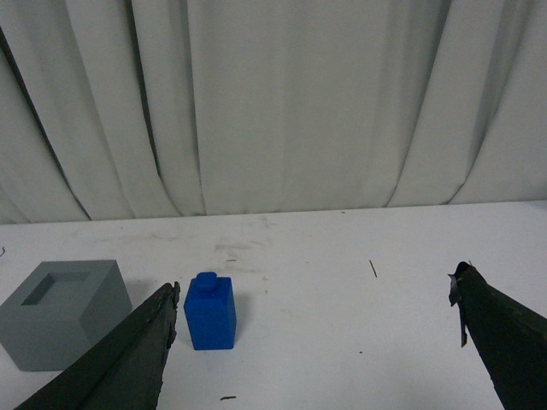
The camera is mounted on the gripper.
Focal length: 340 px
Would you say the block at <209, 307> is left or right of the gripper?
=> left
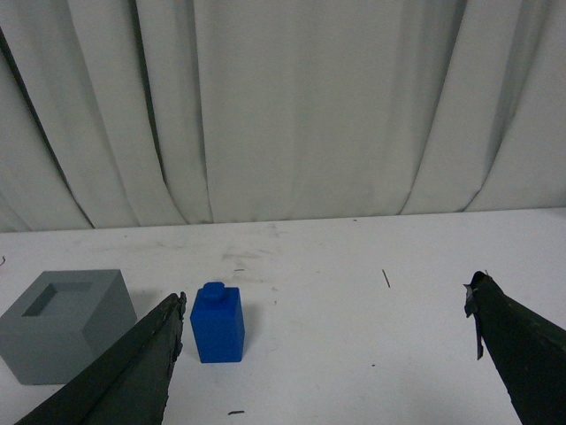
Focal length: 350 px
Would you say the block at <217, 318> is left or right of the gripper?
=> left
